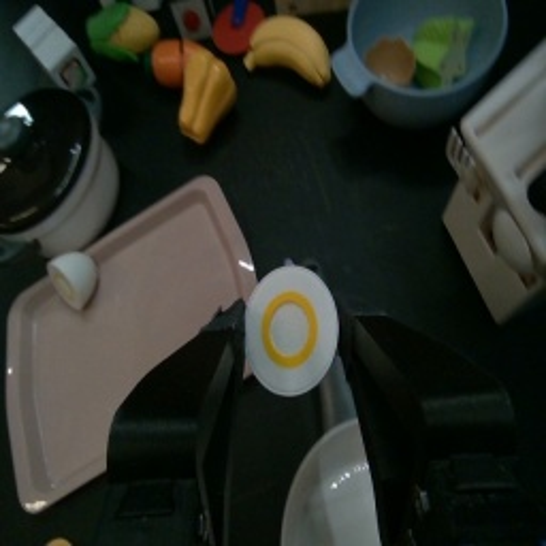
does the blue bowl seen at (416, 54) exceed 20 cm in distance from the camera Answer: yep
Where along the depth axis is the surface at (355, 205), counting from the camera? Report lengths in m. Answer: 0.293 m
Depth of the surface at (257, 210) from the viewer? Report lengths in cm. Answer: 30.7 cm
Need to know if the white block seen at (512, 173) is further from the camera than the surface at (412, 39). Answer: nope
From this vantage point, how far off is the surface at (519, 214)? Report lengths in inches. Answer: 7.2 in
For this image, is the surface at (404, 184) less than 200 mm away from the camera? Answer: nope
